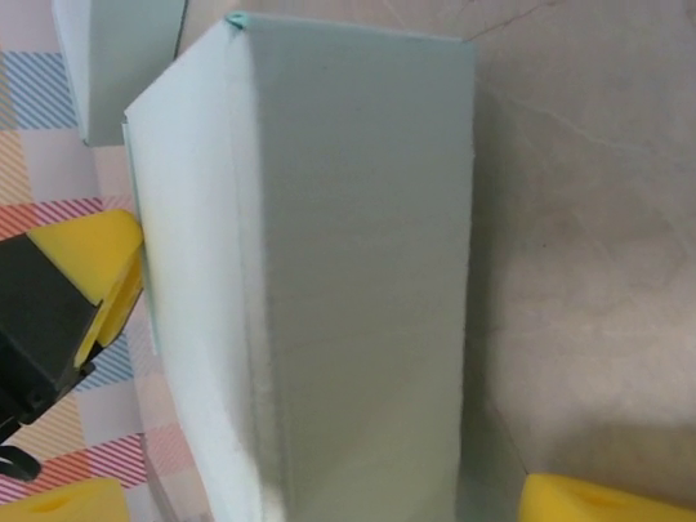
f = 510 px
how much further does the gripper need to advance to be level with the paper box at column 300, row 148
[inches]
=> about 0.3 in
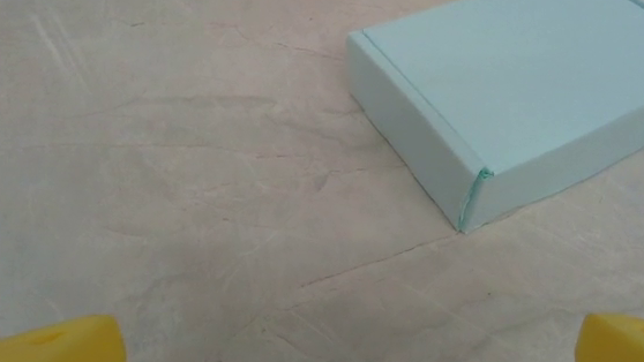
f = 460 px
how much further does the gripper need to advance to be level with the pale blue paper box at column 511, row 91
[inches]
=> about 4.8 in
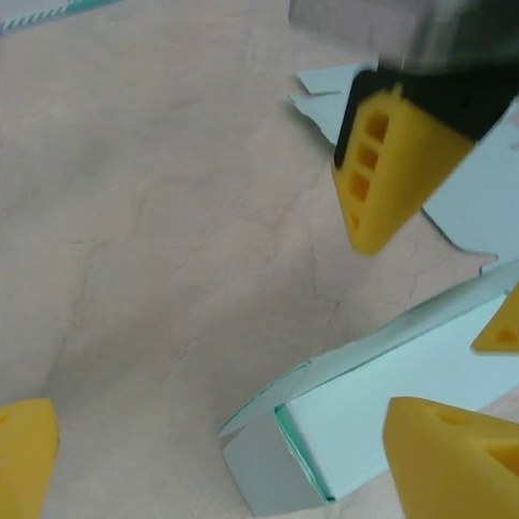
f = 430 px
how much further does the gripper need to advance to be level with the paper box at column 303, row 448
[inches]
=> about 1.8 in
